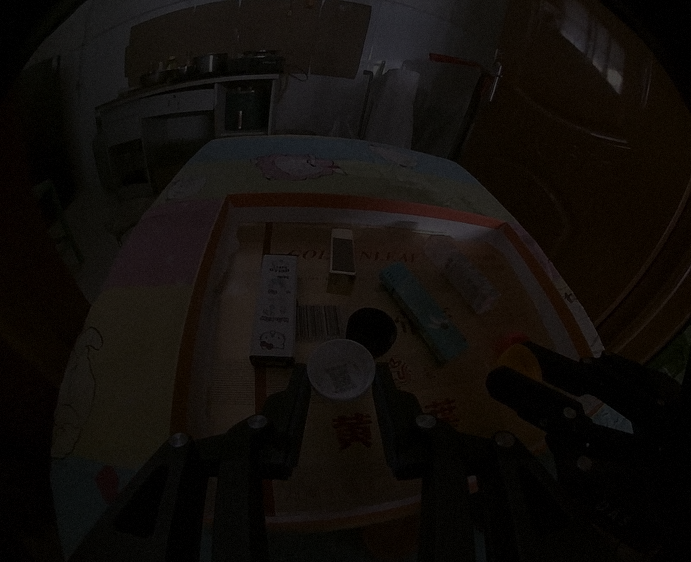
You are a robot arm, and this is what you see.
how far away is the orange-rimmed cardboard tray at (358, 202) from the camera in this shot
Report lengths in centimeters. 22.6
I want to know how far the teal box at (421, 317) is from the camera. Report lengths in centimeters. 16.9
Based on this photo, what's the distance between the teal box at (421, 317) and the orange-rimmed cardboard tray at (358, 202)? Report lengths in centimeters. 12.0
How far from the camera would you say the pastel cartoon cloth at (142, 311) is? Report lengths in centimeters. 14.8
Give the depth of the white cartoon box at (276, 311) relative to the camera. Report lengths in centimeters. 15.1
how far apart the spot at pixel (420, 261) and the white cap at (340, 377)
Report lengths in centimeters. 14.7
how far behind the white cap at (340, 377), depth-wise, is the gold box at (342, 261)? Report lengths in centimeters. 6.1
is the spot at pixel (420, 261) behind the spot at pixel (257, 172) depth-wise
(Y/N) N
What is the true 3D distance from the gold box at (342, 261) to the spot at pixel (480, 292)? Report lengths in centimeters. 10.8
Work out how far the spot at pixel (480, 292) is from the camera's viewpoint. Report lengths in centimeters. 18.5
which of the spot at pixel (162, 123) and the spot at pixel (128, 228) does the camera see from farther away spot at pixel (162, 123)
